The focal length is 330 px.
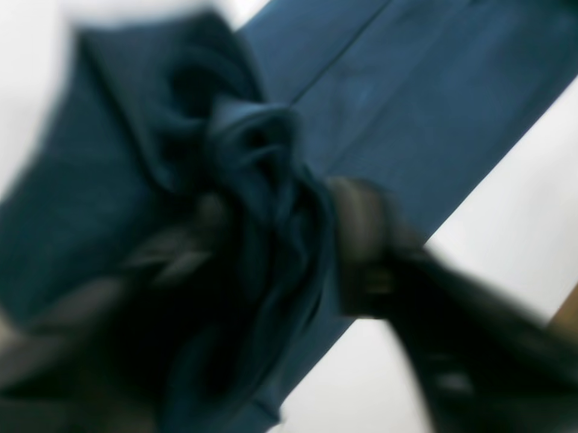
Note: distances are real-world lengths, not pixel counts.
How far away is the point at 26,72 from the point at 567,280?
0.35 meters

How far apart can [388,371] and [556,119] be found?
0.677ft

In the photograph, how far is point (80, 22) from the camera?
6.64 inches

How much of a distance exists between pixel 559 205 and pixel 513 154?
5.5cm

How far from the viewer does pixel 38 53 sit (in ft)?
0.56

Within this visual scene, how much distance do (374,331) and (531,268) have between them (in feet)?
0.39

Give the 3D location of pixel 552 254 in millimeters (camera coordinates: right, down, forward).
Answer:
(181, 26, 219)

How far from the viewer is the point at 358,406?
191 mm

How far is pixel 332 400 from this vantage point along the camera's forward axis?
0.618 ft

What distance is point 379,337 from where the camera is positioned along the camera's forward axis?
19.7 cm

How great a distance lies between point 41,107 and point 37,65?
24mm

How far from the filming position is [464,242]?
0.683 feet

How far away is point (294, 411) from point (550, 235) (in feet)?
0.67

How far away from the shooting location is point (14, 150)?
0.539 feet

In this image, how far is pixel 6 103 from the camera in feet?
0.54

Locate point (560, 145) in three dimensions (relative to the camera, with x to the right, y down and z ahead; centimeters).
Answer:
(19.2, -5.0, 22.5)

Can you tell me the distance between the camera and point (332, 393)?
0.19 metres

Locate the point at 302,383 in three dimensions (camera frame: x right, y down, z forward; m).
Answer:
(0.008, 0.095, 0.184)
